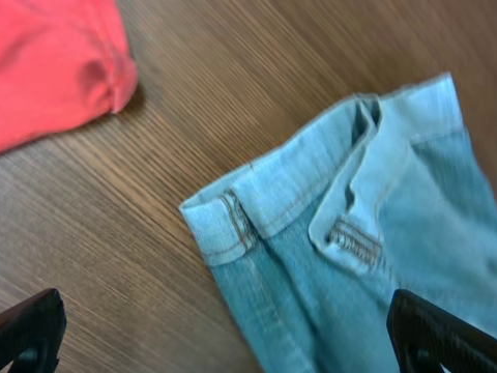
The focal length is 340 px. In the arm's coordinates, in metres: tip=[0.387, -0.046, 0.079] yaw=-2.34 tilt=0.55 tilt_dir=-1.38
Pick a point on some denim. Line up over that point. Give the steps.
Denim: at (356, 217)
Going straight down, the gripper lands at: (171, 247)
Gap right in the picture ≈ 0.092 m
Gap up in the picture ≈ 0.017 m
Picture right, in the arm's axes = (cos(yaw), sin(yaw)) = (cos(-2.34), sin(-2.34)) = (-0.696, -0.718)
Picture up, in the arm's axes = (-sin(yaw), cos(yaw)) = (0.718, -0.696)
Move = gap right × picture right + gap up × picture up = 0.092 × (-0.696, -0.718) + 0.017 × (0.718, -0.696) = (-0.052, -0.078) m
Goal = tip + move = (0.387, -0.046) + (-0.052, -0.078) = (0.335, -0.124) m
Length of the move = √((-0.052)² + (-0.078)²) = 0.094 m
Lined up before moving (within 0.02 m)? 0.094 ≥ 0.02, so no
